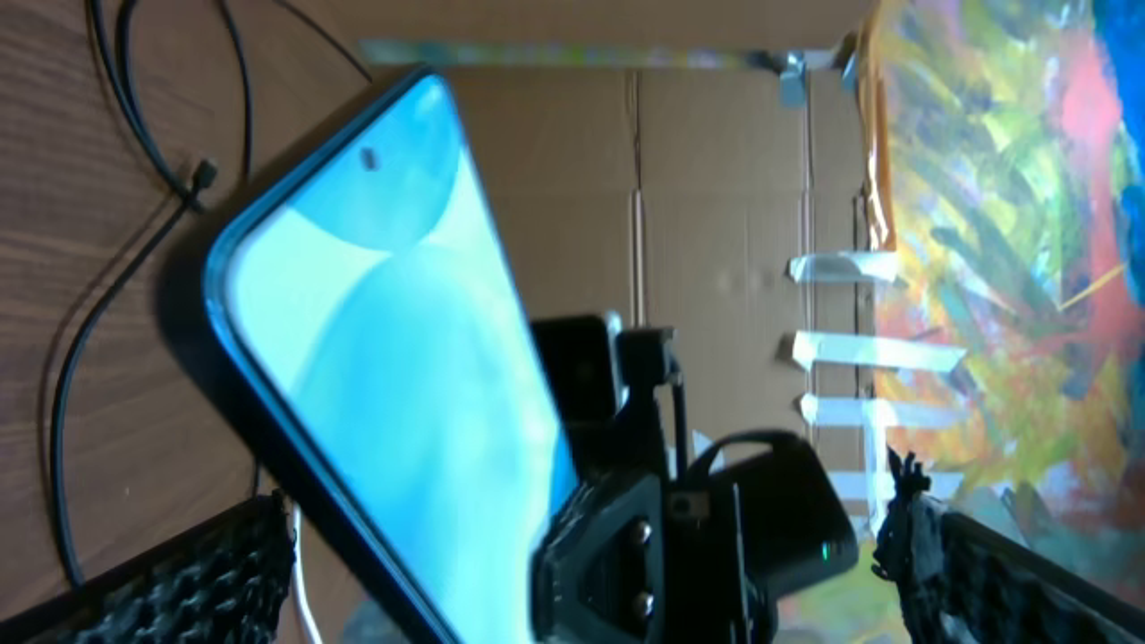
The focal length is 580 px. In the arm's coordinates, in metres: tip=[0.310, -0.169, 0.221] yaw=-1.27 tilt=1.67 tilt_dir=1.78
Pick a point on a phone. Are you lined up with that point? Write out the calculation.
Phone: pixel (344, 313)
Where the gripper would land, going straight down: (441, 537)
Gap right in the image ≈ -0.003 m
Gap up in the image ≈ -0.040 m (measured in the arm's xy plane; from this camera angle, the point appears above the landing spot)
Image right, in the arm's axes = (cos(yaw), sin(yaw)) = (cos(-1.27), sin(-1.27)) = (0.296, -0.955)
Image up, in the arm's axes = (-sin(yaw), cos(yaw)) = (0.955, 0.296)
Move = gap right · image right + gap up · image up = -0.003 · (0.296, -0.955) + (-0.040) · (0.955, 0.296) = (-0.039, -0.009) m
Goal = tip + move = (0.310, -0.169) + (-0.039, -0.009) = (0.271, -0.178) m
Length of the move = √((-0.039)² + (-0.009)²) = 0.040 m
Lined up (within 0.02 m)? 0.040 ≥ 0.02, so no
